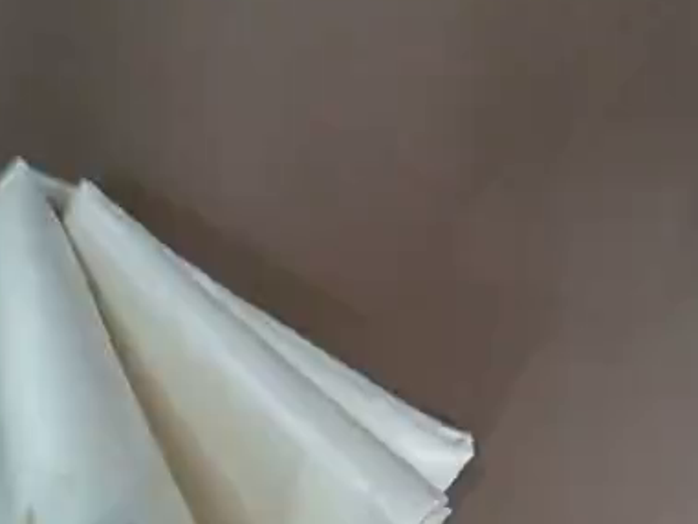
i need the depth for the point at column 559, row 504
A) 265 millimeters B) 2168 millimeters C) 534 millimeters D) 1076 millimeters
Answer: A
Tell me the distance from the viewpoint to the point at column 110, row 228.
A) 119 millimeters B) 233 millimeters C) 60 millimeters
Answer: B
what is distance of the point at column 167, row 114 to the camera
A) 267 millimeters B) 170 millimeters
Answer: A
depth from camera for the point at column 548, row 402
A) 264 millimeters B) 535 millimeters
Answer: A
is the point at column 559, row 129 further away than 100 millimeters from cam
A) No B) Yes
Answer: B
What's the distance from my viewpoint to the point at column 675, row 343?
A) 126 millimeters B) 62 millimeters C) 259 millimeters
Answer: C
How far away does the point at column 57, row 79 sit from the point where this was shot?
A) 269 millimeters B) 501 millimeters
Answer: A
